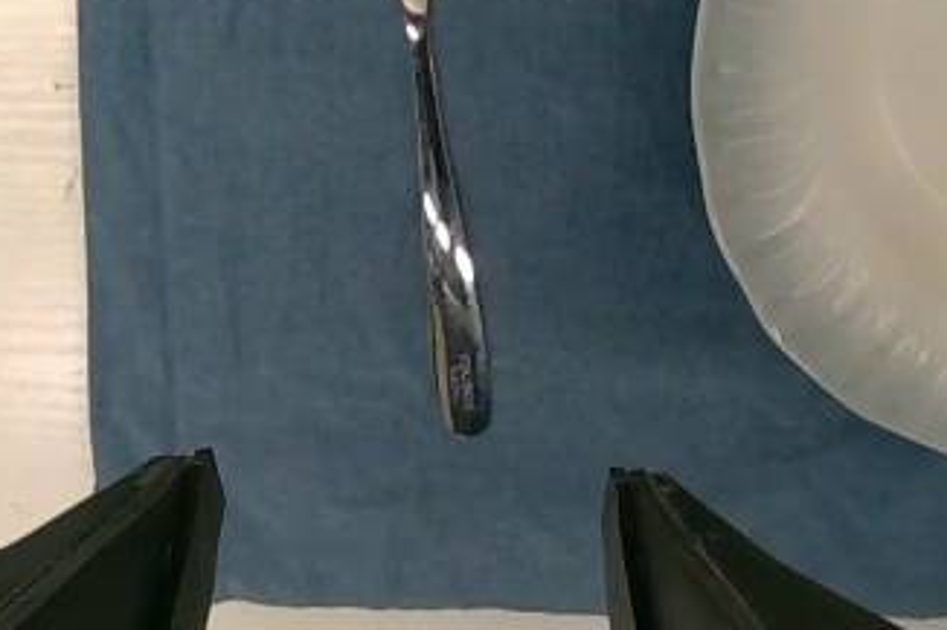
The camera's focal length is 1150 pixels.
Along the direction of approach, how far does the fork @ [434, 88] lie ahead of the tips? Approx. 14.7 centimetres
